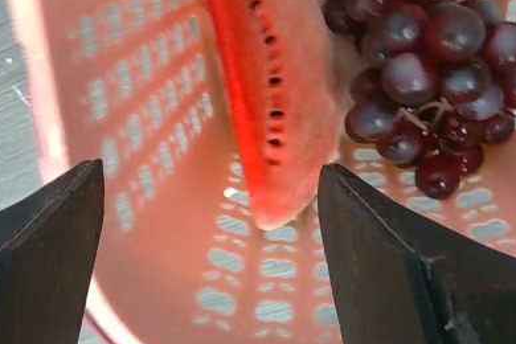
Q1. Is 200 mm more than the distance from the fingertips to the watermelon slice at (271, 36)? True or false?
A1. true

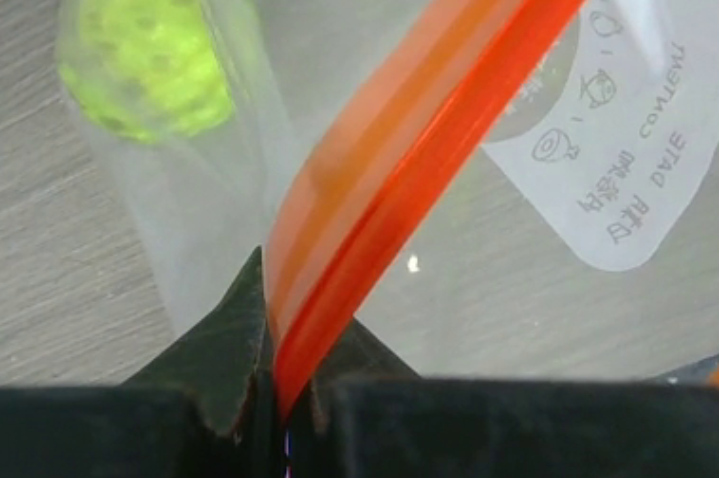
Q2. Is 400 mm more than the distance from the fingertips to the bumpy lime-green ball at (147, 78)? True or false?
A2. true

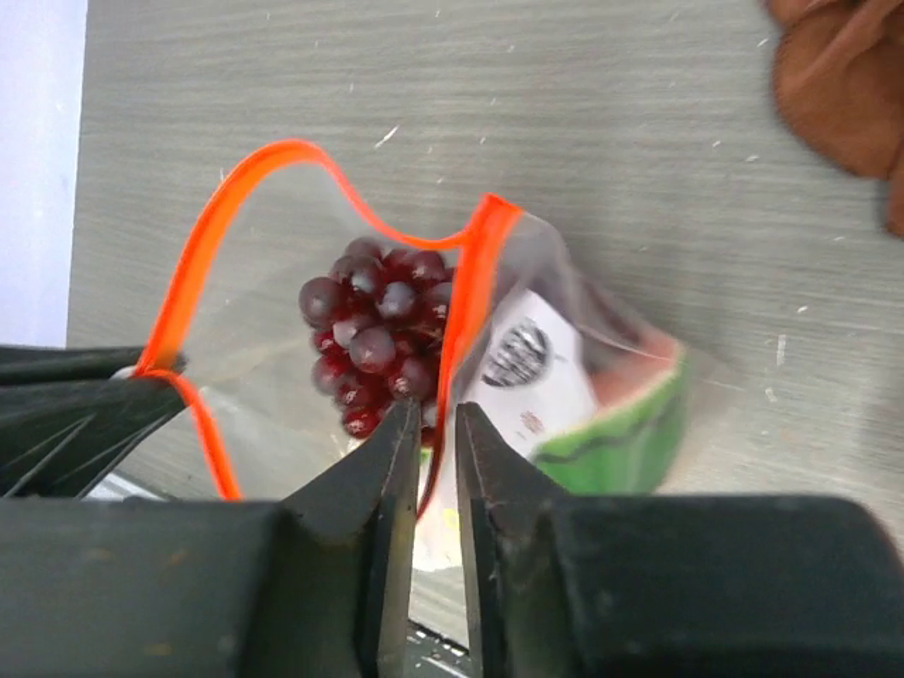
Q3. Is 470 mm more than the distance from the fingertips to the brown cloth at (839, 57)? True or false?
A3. true

